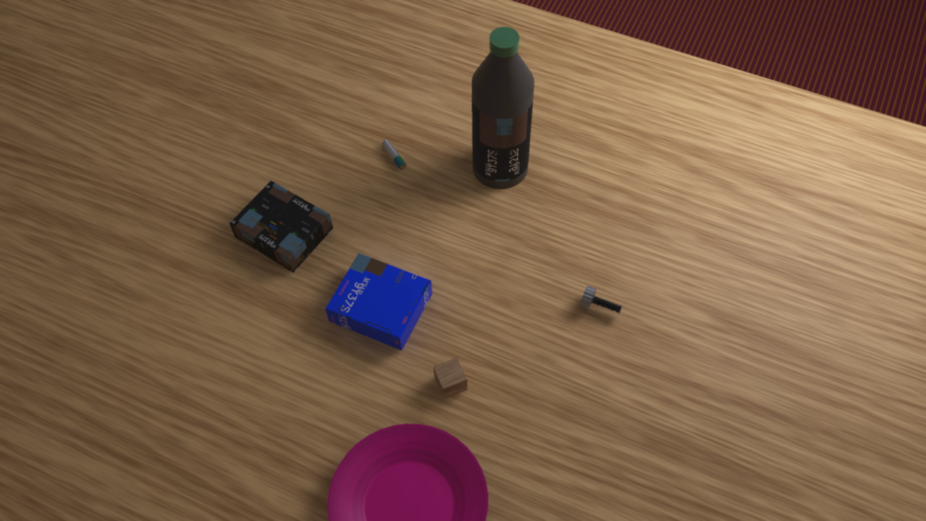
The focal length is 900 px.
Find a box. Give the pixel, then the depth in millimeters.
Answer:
[379, 301], 945 millimeters

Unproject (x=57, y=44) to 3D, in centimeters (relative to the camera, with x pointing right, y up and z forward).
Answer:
(-53.9, 28.7, 119.4)

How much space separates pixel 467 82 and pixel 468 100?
0.100 ft

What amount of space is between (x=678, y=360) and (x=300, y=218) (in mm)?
438

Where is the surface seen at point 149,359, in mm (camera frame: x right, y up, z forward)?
(-330, -104, 946)

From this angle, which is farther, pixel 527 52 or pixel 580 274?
pixel 527 52

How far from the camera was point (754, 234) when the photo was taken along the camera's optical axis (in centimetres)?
101.7

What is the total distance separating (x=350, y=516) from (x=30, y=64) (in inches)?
29.71

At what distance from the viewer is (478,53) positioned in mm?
1173

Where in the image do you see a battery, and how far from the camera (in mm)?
(393, 154), 1073 mm

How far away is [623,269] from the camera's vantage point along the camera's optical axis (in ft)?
3.27

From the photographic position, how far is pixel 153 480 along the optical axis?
2.875ft

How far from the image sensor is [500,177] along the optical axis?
3.401 ft

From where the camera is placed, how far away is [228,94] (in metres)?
1.14

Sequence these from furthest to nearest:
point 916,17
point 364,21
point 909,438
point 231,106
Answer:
point 916,17, point 364,21, point 231,106, point 909,438

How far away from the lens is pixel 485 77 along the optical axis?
92.5 centimetres

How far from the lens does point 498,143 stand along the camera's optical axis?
0.98 m

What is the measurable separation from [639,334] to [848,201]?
1.018ft

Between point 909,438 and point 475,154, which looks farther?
point 475,154
